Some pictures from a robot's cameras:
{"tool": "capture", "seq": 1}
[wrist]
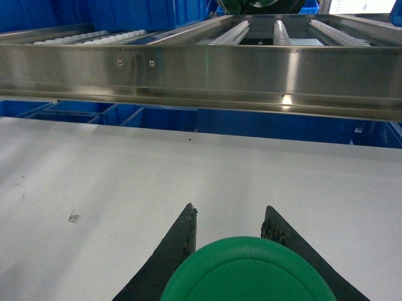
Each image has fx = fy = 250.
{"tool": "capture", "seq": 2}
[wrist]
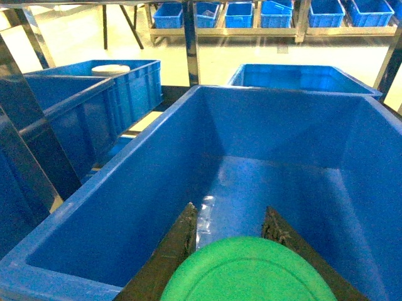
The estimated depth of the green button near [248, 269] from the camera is 0.06m.
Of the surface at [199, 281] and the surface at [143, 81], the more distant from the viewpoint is the surface at [143, 81].
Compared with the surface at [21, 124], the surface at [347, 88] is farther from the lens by 0.38m.
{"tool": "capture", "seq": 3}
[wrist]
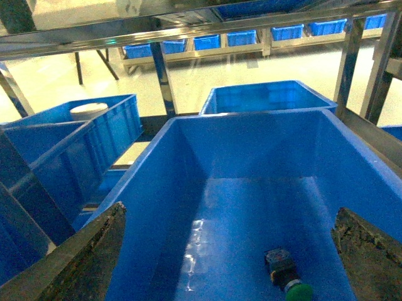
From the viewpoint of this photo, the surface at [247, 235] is 0.47m away.
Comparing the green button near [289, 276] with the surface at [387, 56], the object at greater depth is the surface at [387, 56].
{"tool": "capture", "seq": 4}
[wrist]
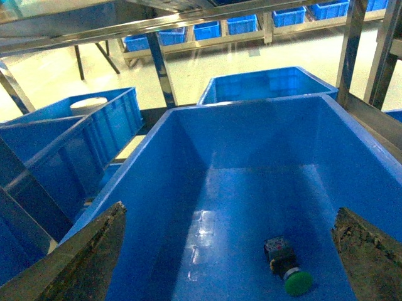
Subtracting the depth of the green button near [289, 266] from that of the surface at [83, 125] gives 0.27m.
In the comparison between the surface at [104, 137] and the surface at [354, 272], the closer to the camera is the surface at [354, 272].
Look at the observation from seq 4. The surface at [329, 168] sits 0.49m from the camera.
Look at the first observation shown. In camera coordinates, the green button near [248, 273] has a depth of 0.06m.
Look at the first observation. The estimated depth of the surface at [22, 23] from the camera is 0.75m.
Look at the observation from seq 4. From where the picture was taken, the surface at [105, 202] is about 0.31m away.
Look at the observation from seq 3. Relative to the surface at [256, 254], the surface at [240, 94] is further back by 0.53m.
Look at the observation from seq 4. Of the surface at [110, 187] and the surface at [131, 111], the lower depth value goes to the surface at [110, 187].
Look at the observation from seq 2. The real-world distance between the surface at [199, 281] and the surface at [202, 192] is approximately 0.45m.
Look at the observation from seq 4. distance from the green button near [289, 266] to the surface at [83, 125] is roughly 0.55m
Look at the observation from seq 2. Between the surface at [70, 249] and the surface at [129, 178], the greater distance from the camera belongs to the surface at [129, 178].
